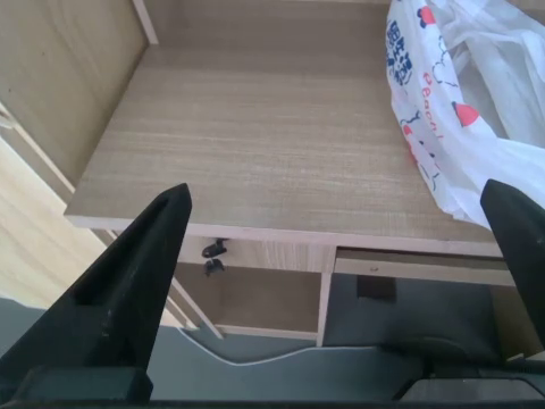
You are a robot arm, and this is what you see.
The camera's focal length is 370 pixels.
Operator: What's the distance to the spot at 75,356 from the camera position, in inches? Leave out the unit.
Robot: 2.8
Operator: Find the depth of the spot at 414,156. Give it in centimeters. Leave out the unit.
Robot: 43.1
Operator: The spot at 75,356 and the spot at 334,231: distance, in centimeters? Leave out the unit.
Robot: 33.7
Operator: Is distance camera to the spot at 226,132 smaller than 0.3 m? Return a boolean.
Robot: false
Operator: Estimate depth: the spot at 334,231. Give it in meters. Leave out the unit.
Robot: 0.393
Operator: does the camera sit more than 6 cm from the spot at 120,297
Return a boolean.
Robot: true
